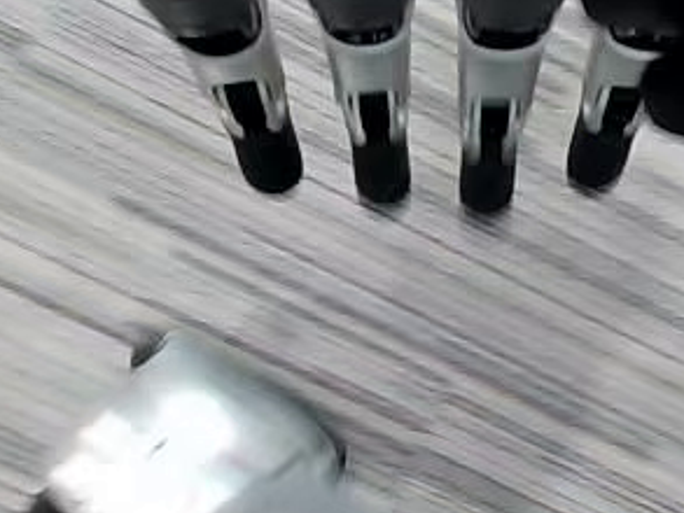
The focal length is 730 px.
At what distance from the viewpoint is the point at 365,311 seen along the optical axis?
0.62 m

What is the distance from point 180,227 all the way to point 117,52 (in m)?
0.16

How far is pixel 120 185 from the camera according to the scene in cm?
65.3

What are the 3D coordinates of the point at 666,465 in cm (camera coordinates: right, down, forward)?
(27.3, 17.6, 57.1)

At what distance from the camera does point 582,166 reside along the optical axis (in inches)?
7.30

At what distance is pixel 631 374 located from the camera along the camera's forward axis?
1.943ft

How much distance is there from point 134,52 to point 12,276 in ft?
0.69

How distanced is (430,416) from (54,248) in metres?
0.33

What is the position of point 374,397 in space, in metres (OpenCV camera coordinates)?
(0.026, 0.116, 0.597)

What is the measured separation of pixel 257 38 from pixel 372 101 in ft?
0.18

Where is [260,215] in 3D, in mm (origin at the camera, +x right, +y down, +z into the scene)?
(-65, -32, 642)

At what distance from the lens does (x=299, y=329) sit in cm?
61.4

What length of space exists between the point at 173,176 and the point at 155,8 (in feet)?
1.82

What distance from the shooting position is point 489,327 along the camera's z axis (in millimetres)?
609

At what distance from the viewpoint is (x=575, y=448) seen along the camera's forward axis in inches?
22.77

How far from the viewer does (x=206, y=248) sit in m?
0.64

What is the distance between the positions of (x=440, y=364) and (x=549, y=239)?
14.8 cm

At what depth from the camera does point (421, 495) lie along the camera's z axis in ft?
1.88
